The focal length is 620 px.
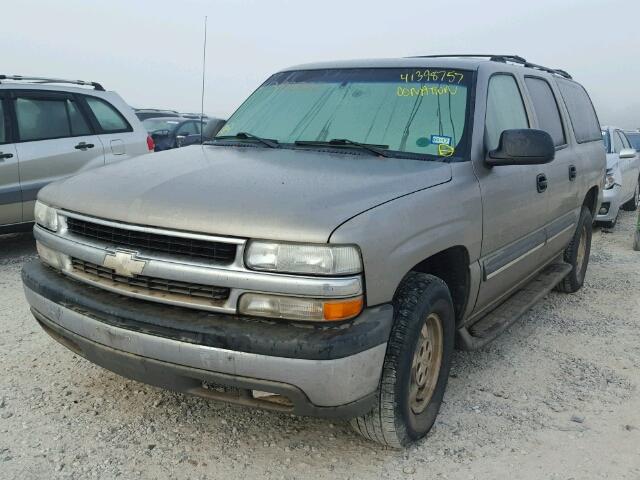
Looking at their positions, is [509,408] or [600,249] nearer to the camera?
[509,408]

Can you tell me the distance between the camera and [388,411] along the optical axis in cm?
261

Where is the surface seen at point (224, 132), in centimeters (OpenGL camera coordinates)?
(-61, 69, -398)

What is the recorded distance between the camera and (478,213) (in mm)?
3156

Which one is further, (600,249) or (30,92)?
(600,249)

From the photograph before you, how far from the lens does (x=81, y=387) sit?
3354mm

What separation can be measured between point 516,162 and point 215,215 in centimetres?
170

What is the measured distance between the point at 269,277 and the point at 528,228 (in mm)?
2206

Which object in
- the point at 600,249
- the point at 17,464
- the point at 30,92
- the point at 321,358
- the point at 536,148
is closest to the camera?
the point at 321,358

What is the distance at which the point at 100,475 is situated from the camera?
103 inches

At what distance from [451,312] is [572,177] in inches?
88.5

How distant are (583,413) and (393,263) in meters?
1.61

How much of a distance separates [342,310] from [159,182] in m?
1.03

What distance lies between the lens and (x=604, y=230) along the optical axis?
29.9 ft

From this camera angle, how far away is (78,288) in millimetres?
2744

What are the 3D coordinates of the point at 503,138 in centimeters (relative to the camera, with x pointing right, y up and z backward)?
(95, 53, -321)

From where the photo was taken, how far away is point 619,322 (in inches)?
191

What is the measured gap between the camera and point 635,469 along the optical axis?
9.17 feet

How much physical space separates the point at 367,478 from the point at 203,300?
1.06 m

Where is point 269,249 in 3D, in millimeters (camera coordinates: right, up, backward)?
(-189, -35, -2307)

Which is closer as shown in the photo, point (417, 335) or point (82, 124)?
point (417, 335)

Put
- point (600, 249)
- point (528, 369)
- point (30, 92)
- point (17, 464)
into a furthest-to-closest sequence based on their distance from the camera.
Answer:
1. point (600, 249)
2. point (30, 92)
3. point (528, 369)
4. point (17, 464)

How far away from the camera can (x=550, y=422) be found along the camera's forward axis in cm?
319
